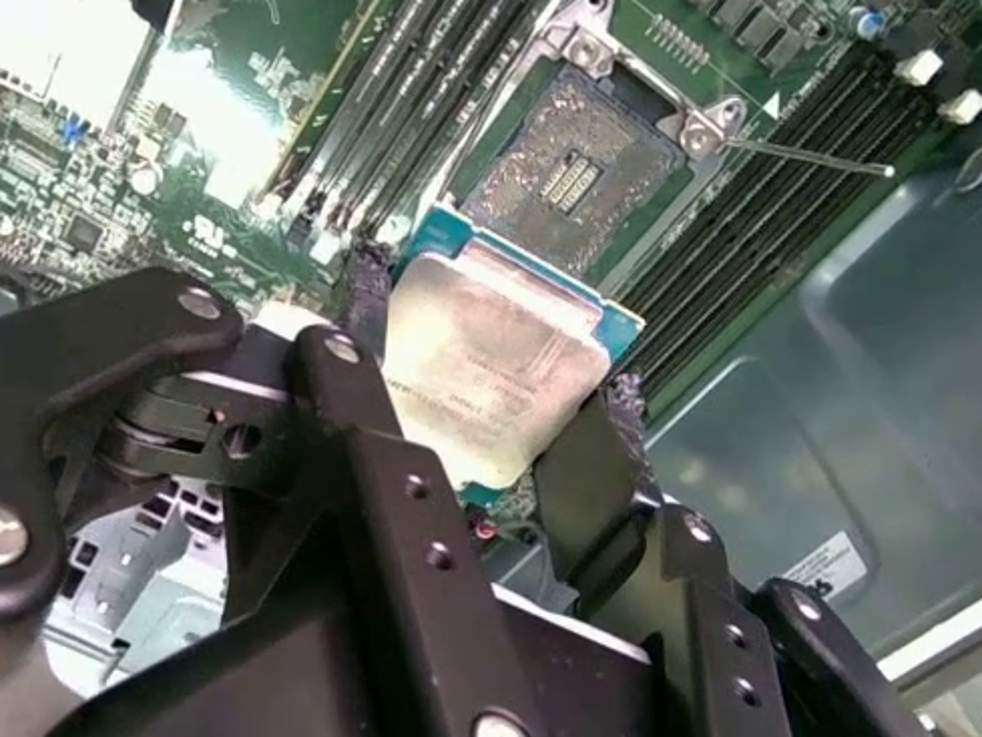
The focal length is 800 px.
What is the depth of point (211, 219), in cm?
28.2
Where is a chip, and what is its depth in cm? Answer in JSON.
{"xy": [468, 350], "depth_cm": 14.4}
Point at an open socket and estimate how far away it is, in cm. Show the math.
Pixel: (573, 163)
Opposite edges: (504, 77), (688, 207)
Span in pixels = sqrt((688 - 504)^2 + (207 - 77)^2) = 225 px
Physical span ≈ 7.6 cm
Distance = focal length * physical span / span in pixels = 800 * 7.6 / 225 = 27.0 cm
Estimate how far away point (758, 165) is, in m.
0.260
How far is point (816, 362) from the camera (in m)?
0.261
